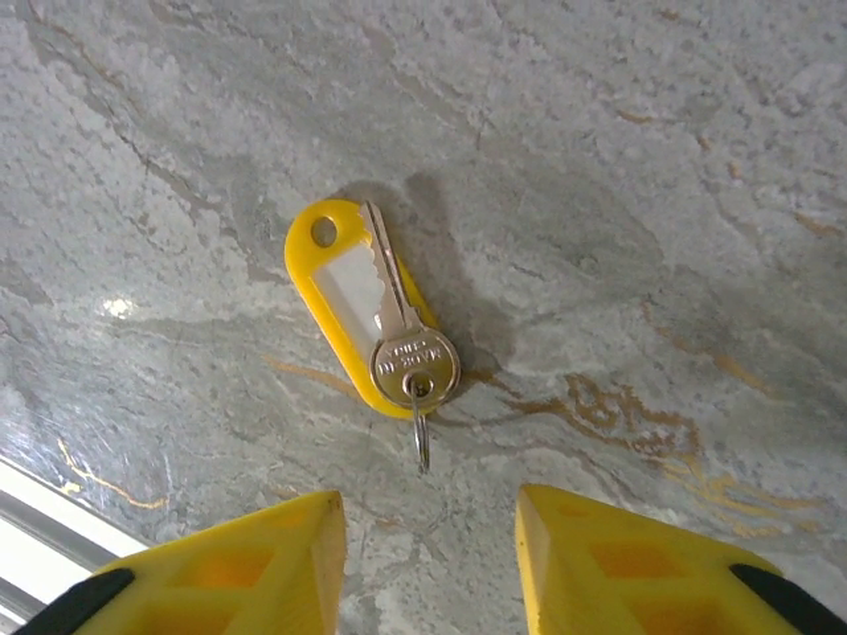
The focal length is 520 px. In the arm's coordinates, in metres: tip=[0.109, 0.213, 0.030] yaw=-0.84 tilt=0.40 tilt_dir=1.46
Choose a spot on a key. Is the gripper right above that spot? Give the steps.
Key: pixel (416, 369)
Spot straight below the gripper: (452, 471)
Gap right in the picture: about -0.006 m
Gap up in the picture: about 0.023 m
Picture right, in the arm's axes = (cos(yaw), sin(yaw)) = (cos(-0.84), sin(-0.84)) = (0.667, -0.745)
Picture up, in the arm's axes = (-sin(yaw), cos(yaw)) = (0.745, 0.667)
Move = gap right * picture right + gap up * picture up = -0.006 * (0.667, -0.745) + 0.023 * (0.745, 0.667) = (0.013, 0.020) m
Target = tip + move = (0.109, 0.213) + (0.013, 0.020) = (0.122, 0.233) m
Length of the move = sqrt(0.013^2 + 0.020^2) = 0.024 m
Lined up (within 0.02 m)? 0.024 >= 0.02, so no
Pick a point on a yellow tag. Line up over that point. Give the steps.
Yellow tag: pixel (331, 267)
Spot straight below the gripper: (452, 471)
Gap right in the picture: about -0.024 m
Gap up in the picture: about 0.043 m
Picture right, in the arm's axes = (cos(yaw), sin(yaw)) = (cos(-0.84), sin(-0.84)) = (0.667, -0.745)
Picture up, in the arm's axes = (-sin(yaw), cos(yaw)) = (0.745, 0.667)
Move = gap right * picture right + gap up * picture up = -0.024 * (0.667, -0.745) + 0.043 * (0.745, 0.667) = (0.016, 0.047) m
Target = tip + move = (0.109, 0.213) + (0.016, 0.047) = (0.125, 0.260) m
Length of the move = sqrt(0.016^2 + 0.047^2) = 0.050 m
Already lined up (within 0.02 m)? 0.050 >= 0.02, so no
